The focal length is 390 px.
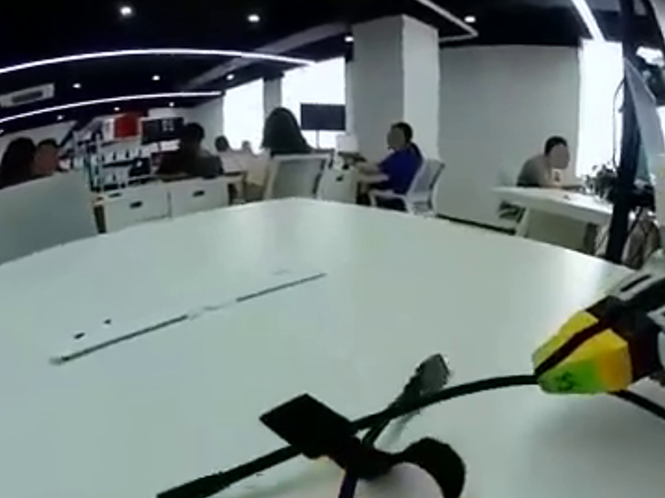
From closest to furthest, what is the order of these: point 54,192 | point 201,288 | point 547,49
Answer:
point 201,288 → point 54,192 → point 547,49

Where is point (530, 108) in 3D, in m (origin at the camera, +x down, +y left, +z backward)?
(-1.958, -2.522, -4.443)

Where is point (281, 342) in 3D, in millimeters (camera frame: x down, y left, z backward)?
(70, 38, -287)

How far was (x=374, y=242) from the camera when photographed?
595mm

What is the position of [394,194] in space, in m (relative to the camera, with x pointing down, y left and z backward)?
(-0.457, -0.502, -3.168)

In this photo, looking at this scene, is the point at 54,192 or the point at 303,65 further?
the point at 303,65

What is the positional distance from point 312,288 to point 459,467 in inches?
11.18

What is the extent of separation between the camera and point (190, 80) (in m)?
6.534

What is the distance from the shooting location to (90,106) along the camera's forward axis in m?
5.809

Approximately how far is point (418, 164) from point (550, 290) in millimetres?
2794

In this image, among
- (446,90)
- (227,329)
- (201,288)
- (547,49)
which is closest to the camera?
(227,329)

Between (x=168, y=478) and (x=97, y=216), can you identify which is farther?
(x=97, y=216)

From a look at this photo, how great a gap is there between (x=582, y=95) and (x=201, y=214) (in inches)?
190.68

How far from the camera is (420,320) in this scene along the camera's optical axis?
0.325 metres

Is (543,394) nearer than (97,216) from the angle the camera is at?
Yes

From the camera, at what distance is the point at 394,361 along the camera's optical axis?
26.2 cm

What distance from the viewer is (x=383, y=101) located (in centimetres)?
432.3

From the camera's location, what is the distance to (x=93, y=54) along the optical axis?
12.726 ft

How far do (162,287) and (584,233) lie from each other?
2.808 m

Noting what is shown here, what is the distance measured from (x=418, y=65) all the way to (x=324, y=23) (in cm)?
148.1

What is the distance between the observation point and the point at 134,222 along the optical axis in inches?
81.04

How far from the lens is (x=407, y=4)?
12.615 ft

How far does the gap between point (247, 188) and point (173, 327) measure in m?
2.156
